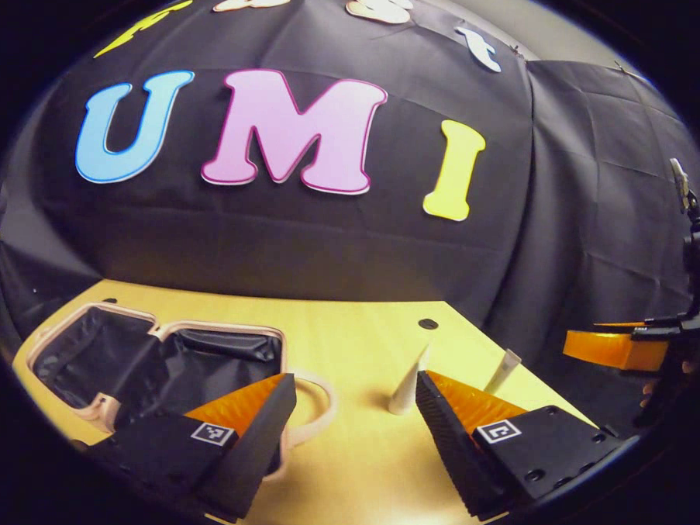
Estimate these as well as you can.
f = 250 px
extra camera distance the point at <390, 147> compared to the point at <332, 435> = 23.8 cm
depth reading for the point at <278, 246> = 55.9 cm
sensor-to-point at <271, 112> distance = 40.4 cm
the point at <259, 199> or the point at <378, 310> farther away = The point at <378, 310>
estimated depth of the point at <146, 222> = 43.7 cm
